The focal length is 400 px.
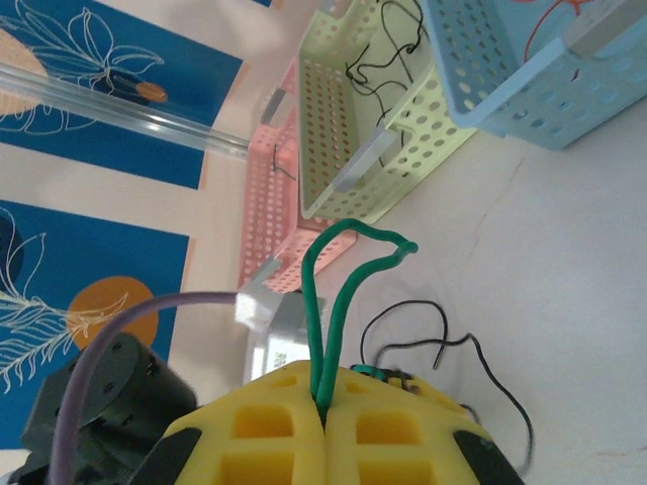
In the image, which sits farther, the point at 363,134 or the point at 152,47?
the point at 152,47

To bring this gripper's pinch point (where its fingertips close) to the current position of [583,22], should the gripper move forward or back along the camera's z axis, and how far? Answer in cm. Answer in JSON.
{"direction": "forward", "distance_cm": 6.9}

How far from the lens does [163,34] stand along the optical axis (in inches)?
25.17

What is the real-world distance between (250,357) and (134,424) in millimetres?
546

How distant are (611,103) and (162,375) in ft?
0.937

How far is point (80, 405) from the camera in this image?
192mm

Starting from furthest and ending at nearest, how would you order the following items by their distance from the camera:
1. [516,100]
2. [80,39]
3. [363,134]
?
[80,39] > [363,134] > [516,100]

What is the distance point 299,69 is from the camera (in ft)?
1.719

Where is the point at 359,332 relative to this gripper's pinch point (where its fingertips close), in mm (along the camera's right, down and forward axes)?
(39, 62, 327)

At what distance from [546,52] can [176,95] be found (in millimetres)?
756

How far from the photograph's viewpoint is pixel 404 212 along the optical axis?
39.1 centimetres

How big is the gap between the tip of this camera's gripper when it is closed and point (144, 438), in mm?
159

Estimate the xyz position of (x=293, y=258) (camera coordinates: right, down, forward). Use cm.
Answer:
(-3.4, 1.9, 48.0)

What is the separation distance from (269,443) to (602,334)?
0.716 ft

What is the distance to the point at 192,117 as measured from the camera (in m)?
0.863

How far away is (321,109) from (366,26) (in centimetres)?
12.8

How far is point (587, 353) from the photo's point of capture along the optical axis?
0.703 ft

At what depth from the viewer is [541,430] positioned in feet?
0.749

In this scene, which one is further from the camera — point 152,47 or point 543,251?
point 152,47

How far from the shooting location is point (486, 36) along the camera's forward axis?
0.945 ft

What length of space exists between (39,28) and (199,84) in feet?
0.846

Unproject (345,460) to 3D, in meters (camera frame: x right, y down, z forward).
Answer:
(0.003, 0.031, 0.056)

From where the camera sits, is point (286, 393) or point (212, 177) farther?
point (212, 177)

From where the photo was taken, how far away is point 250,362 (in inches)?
28.59

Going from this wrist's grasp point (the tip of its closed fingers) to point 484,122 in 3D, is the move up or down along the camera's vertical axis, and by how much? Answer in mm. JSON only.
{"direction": "up", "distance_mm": 99}

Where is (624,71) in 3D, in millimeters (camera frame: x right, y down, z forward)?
(147, -83, 191)

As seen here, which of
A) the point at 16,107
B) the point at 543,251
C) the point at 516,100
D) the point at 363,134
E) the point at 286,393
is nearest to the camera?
the point at 286,393
